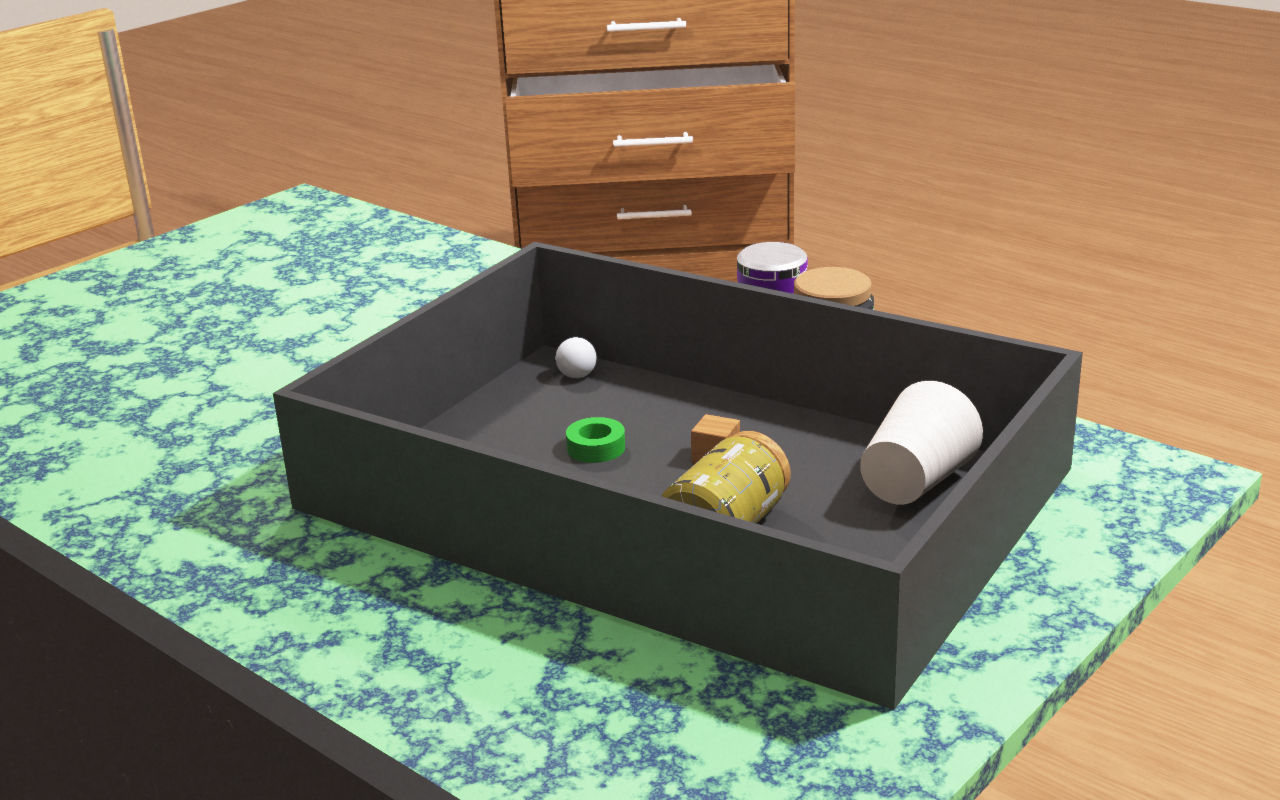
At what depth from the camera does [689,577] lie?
3.961ft

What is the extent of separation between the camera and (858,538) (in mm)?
1353

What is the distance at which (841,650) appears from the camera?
3.789 ft

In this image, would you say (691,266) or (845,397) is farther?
(691,266)

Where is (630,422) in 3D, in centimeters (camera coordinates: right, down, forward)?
(-0.9, 2.2, 155.8)

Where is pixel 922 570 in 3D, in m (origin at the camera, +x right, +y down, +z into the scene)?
(0.205, 0.124, 1.137)

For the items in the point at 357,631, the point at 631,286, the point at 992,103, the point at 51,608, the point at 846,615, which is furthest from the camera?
the point at 992,103

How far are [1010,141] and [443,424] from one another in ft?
10.281

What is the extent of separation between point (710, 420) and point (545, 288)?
30.3 cm

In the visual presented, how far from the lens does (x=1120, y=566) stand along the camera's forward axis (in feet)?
4.277

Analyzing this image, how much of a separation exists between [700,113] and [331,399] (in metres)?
1.332

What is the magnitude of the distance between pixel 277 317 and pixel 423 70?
141.43 inches

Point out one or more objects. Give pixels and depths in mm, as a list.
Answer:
- cup (921, 442): 1354 mm

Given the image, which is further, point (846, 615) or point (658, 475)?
point (658, 475)

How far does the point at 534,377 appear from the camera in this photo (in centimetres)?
165.6

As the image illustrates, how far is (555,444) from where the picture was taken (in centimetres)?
152.5

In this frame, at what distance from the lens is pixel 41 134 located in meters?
2.479

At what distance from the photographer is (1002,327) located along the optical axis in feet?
10.796
